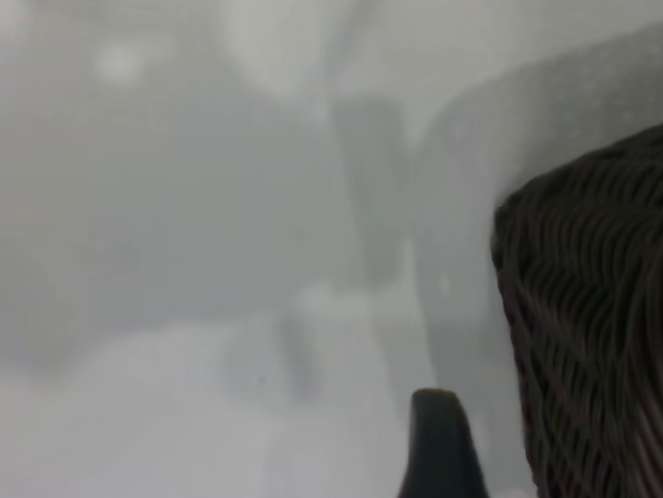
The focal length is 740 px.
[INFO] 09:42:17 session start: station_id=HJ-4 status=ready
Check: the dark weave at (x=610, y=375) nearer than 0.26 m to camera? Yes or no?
yes
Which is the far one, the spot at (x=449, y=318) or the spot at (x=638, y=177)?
the spot at (x=449, y=318)
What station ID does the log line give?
The log line gives the station ID as HJ-4.
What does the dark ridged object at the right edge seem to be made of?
Woven wicker or a similar fibre
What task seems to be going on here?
The gripper seems to be moving close to a dark woven object on a pale, shiny surface.
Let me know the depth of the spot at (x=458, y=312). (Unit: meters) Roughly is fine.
approximately 0.26 m
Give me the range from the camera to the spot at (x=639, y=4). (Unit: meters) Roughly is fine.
approximately 0.25 m
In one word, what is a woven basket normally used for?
Storage
